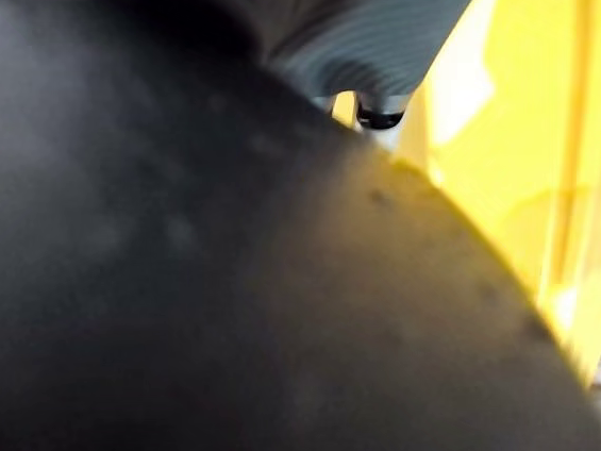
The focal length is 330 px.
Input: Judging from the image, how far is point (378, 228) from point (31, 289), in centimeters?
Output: roughly 5.8 cm
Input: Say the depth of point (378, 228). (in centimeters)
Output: 7.0 cm.
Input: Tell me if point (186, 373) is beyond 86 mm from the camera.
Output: no
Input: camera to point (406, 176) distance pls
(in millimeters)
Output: Close to 84 mm.
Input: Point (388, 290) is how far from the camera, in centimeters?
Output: Roughly 6.2 cm from the viewpoint.
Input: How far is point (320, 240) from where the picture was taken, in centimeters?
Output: About 6.3 cm from the camera.
